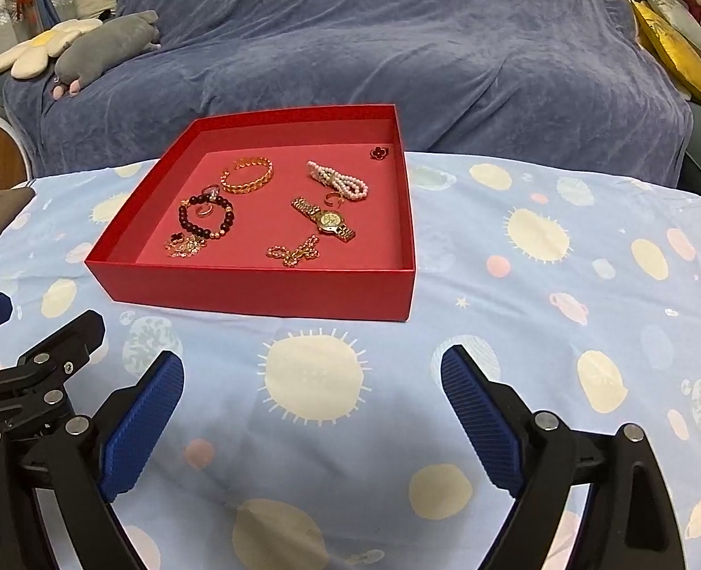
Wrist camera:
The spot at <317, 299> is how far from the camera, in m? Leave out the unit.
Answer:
0.216
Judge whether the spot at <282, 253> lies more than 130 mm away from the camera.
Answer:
Yes
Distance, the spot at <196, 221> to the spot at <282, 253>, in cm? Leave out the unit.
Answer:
10.3
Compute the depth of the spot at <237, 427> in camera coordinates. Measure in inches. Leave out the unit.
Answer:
7.4
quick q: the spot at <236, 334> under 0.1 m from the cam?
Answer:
No
